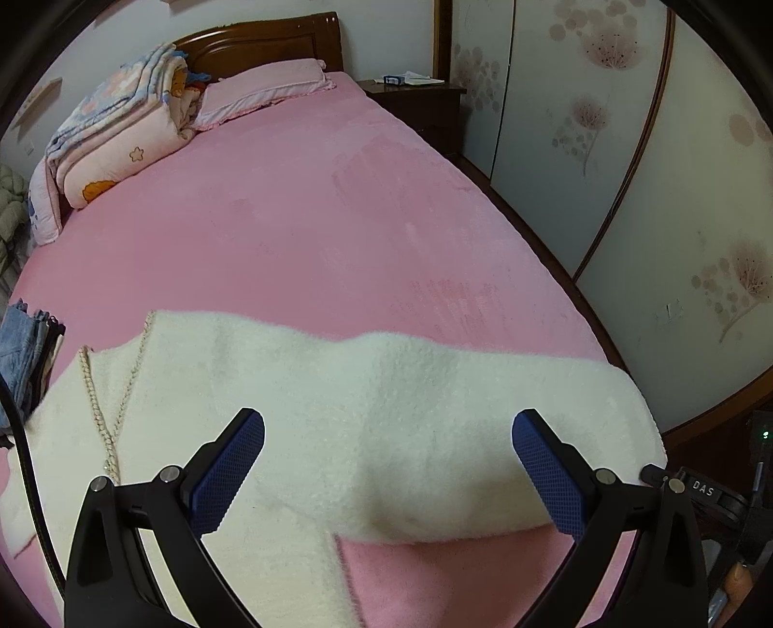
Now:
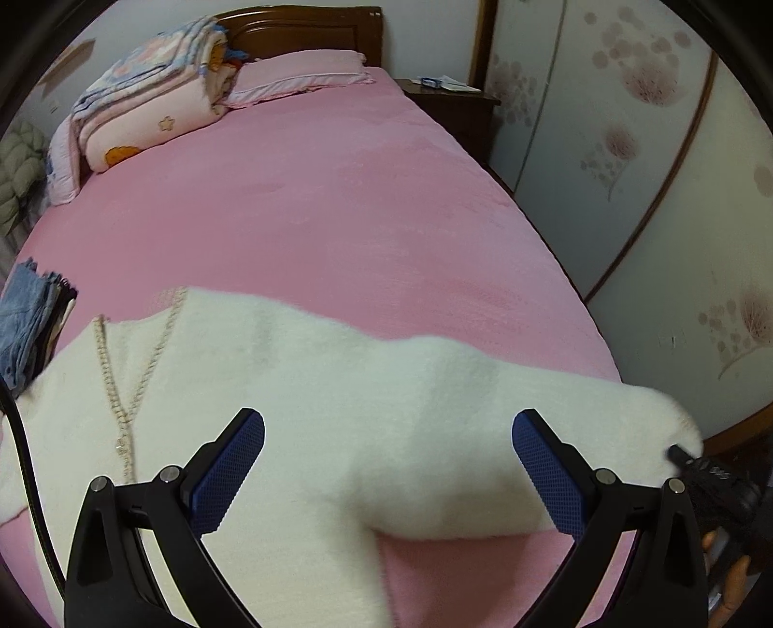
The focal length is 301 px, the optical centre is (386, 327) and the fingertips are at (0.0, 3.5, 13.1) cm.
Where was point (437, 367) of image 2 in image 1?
[383, 363]
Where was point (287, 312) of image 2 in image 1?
[243, 324]
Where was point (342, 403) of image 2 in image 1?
[294, 408]
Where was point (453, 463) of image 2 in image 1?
[410, 462]
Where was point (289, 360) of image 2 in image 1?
[247, 370]
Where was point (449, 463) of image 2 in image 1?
[405, 462]
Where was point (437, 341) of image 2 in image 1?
[383, 336]
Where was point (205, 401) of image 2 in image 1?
[176, 417]
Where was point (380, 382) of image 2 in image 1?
[329, 383]
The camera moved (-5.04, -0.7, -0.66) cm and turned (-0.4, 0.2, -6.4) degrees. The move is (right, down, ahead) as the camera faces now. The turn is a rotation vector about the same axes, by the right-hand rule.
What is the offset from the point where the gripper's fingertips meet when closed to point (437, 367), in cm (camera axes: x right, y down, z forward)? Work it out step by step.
Match in image 1: (383, 363)
Lens distortion: small
Without the rotation = (383, 363) rotated by (0.4, -0.2, 6.4) degrees = (378, 360)
Shift in x = 378 − 437 = -59 px
Pixels from centre = 378 − 386 = -8 px
Depth = (focal length × move right − pixels from centre × move ahead) ÷ shift = (301 × (-5.04) − (-8) × (-0.66)) ÷ (-59) = (-1517.04 − 5.28) ÷ (-59) = -1522.32 ÷ (-59) = 25.8 cm
Right of the camera = (x − centre x) × depth ÷ focal length = (437 − 386) × 25.8 ÷ 301 = 4.4 cm
Down from the camera = (y − centre y) × depth ÷ focal length = (367 − 327) × 25.8 ÷ 301 = 3.4 cm
Offset = (right, down, depth) − fingertips = (4.4, 3.4, 25.8) − (0.0, 3.5, 13.1) = (4.4, -0.1, 12.7) cm
If I closed now, would that point be between the fingertips? no
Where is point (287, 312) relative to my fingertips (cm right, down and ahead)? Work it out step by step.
Match in image 1: (243, 324)
Lens distortion: too large to triangulate
Depth ≈ 31.3 cm
Right of the camera ≈ -10.7 cm
Down from the camera ≈ -1.7 cm
Offset = (right, down, depth) − fingertips = (-10.7, -1.7, 31.3) − (0.0, 3.5, 13.1) = (-10.7, -5.2, 18.2) cm
If I closed now, would that point be between the fingertips? no
